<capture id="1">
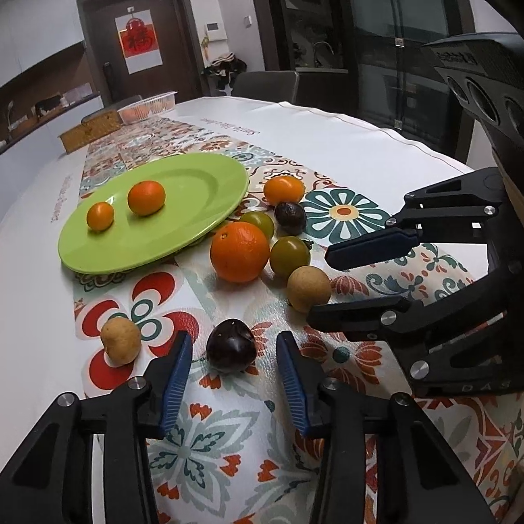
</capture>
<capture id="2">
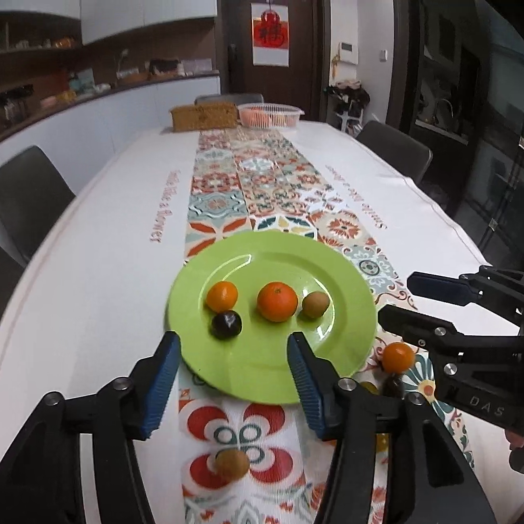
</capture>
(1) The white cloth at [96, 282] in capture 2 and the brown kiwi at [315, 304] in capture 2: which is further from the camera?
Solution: the white cloth
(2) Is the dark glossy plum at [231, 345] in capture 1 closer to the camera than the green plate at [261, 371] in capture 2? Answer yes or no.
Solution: yes
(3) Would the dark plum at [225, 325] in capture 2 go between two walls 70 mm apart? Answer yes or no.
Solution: yes
